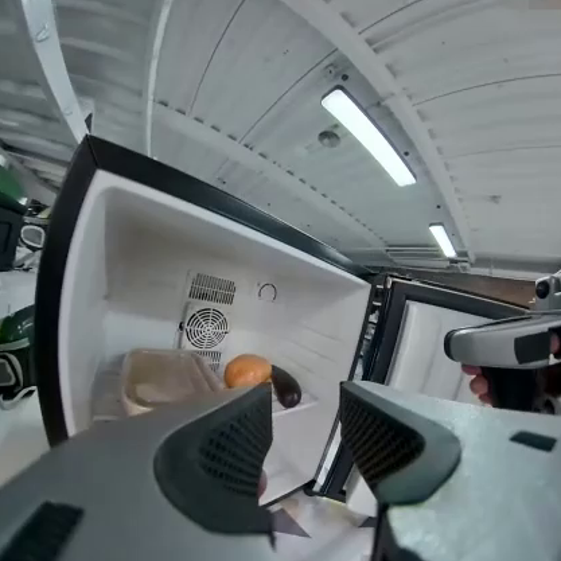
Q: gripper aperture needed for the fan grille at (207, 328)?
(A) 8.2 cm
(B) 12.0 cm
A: A
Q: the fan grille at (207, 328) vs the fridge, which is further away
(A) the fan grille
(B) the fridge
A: A
